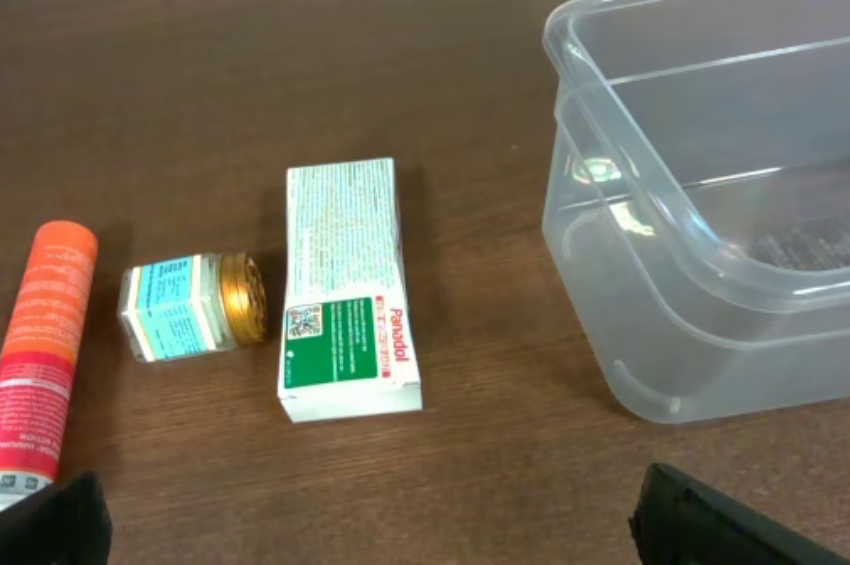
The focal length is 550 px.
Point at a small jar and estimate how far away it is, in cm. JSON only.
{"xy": [194, 300], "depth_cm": 21.2}
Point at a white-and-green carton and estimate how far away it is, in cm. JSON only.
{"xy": [347, 367], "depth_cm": 19.8}
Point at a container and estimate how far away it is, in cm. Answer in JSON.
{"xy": [729, 211], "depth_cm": 25.7}
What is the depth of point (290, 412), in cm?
20.7
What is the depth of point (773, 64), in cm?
22.2
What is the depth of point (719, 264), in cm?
13.9
